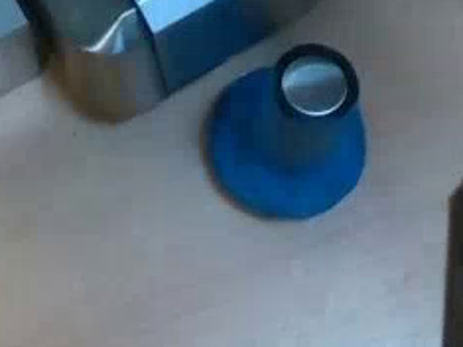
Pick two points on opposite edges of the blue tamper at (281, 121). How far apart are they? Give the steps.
Real size: about 5.0 cm
Endpoints: (254, 71), (328, 210)
Size in pixels = sqrt((328 - 254)^2 + (210 - 71)^2) = 157 px
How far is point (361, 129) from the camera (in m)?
0.386
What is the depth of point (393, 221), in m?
0.386
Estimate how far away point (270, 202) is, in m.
0.377
